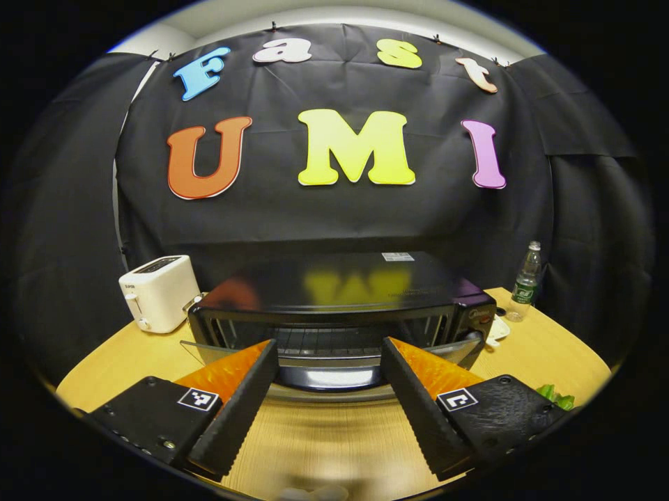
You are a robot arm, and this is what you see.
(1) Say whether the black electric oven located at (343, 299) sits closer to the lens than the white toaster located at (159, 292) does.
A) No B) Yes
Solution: B
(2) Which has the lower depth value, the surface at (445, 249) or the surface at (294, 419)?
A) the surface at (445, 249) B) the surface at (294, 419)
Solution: B
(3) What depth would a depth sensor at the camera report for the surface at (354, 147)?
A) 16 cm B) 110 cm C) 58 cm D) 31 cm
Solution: C
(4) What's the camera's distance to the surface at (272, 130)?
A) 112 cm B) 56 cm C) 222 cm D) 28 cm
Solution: B
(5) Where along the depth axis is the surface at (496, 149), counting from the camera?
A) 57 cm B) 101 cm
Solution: A
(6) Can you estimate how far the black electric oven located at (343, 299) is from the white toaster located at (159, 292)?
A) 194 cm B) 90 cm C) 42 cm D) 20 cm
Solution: C
